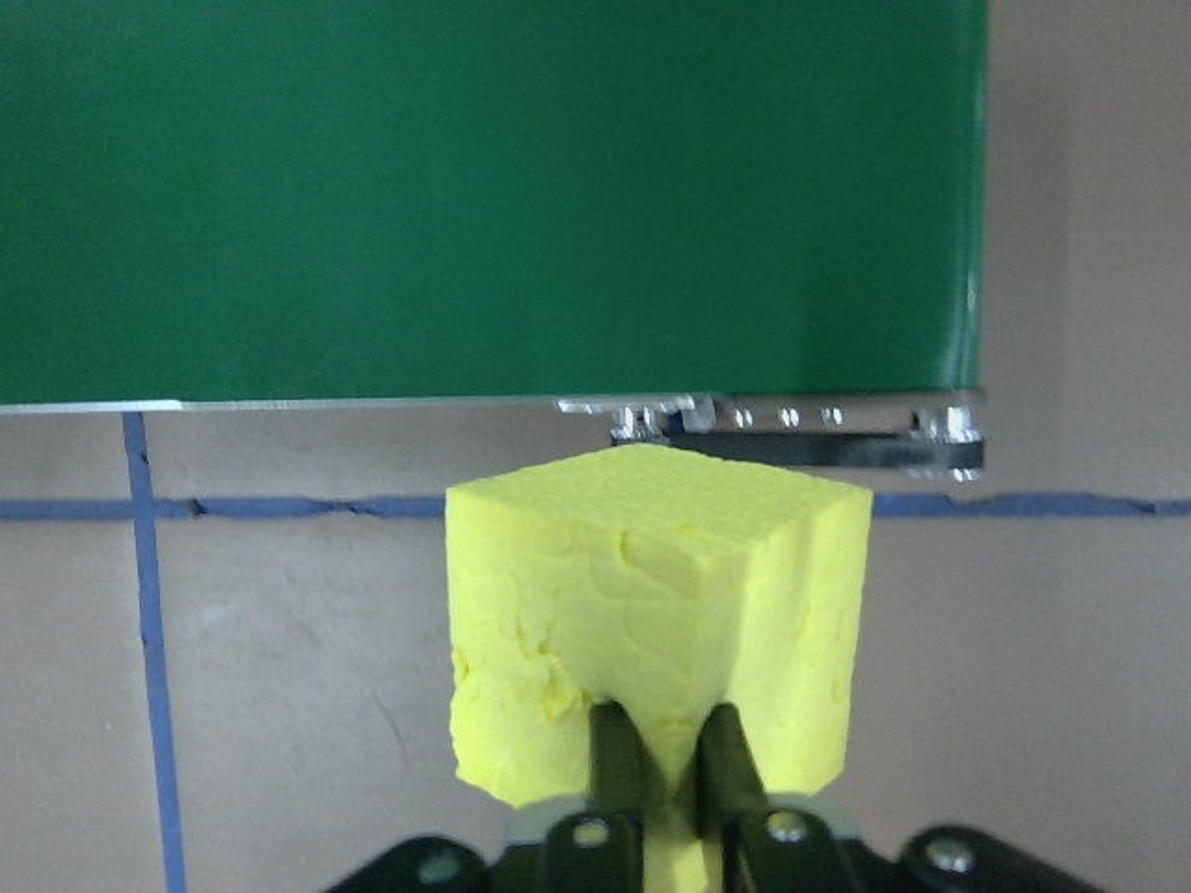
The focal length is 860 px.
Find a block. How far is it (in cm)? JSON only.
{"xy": [663, 581], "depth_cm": 14.4}
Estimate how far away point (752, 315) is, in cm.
26.9
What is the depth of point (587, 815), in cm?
11.4
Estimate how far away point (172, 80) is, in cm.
28.6
